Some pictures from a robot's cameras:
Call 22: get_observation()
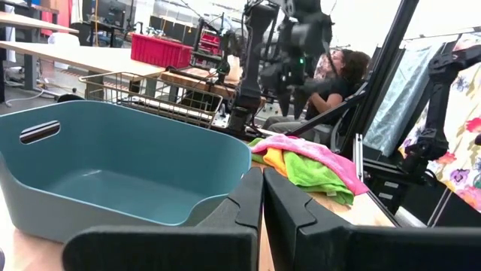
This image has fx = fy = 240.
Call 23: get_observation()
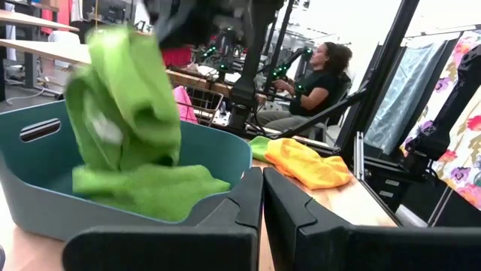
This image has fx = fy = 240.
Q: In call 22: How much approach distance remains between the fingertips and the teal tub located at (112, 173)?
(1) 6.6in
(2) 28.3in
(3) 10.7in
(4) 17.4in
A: 3
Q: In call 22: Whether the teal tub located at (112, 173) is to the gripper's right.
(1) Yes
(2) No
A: 2
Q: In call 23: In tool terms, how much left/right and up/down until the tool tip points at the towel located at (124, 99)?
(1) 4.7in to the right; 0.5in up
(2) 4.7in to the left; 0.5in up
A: 2
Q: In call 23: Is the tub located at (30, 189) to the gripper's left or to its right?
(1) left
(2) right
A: 1
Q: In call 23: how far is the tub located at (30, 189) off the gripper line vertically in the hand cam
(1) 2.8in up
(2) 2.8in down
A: 2
